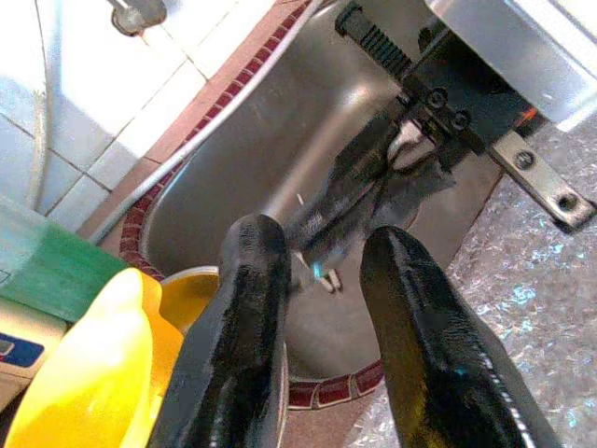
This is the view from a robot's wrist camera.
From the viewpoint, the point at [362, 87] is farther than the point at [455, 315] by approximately 18.5 in.
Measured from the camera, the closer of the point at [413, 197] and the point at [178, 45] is the point at [413, 197].
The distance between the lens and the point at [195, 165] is 16.6 in.
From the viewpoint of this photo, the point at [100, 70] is 16.3 in away.
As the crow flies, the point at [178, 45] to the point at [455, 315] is 19.8 in.
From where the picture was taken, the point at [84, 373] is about 8.7 in away.
